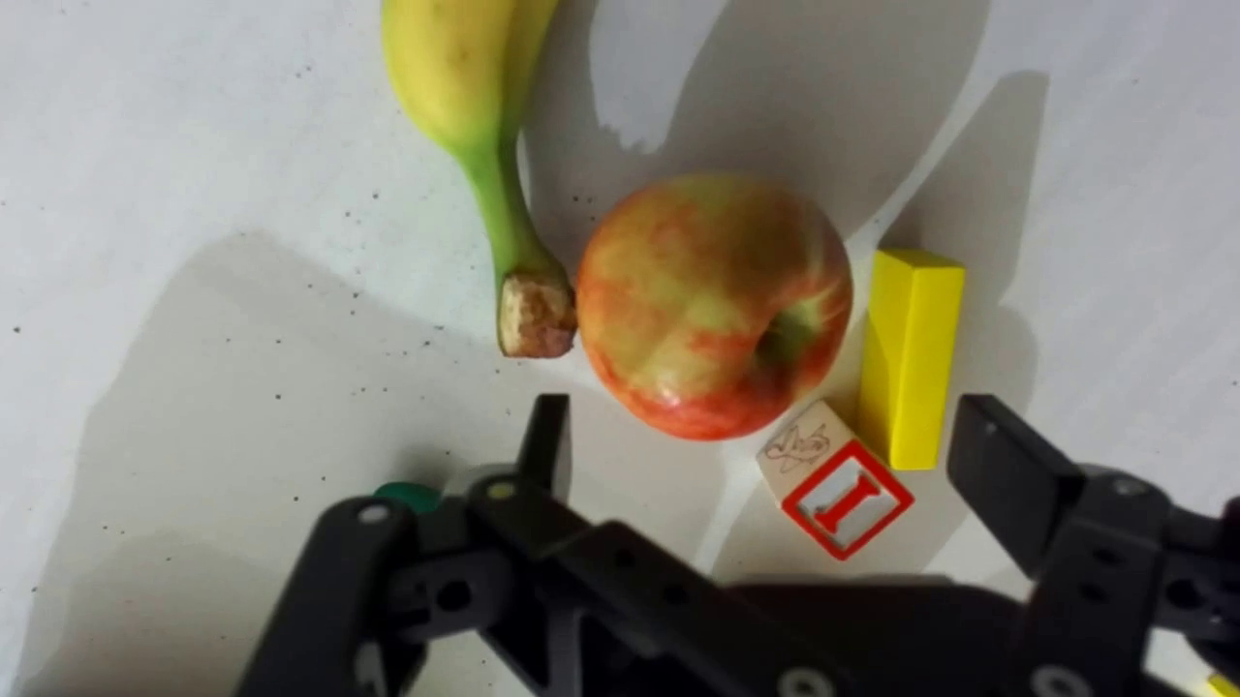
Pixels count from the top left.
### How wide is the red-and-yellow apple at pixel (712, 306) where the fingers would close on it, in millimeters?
About 67 mm.

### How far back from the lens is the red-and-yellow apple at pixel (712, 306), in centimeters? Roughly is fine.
About 15 cm.

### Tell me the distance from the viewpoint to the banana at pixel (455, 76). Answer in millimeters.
About 166 mm.

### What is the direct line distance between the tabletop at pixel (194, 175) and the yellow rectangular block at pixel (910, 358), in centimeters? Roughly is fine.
About 21 cm.

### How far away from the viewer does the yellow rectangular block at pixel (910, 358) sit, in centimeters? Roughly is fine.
About 20 cm.

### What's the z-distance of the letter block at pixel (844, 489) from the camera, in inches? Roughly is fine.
About 8 in.

